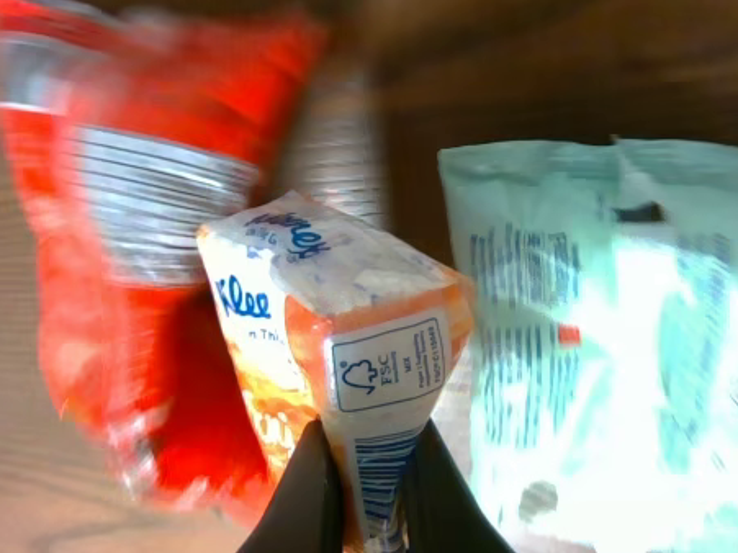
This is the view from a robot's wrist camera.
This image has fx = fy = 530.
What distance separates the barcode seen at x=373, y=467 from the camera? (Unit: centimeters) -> Around 7.9 cm
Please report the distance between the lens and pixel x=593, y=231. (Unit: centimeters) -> Around 11.7 cm
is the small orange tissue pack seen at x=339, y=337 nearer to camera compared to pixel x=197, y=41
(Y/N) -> Y
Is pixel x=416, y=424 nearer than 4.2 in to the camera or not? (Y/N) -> Y
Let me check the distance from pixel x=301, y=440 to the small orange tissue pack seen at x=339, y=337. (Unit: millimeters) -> Around 21 mm
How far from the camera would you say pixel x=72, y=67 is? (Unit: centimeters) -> Around 12.2 cm
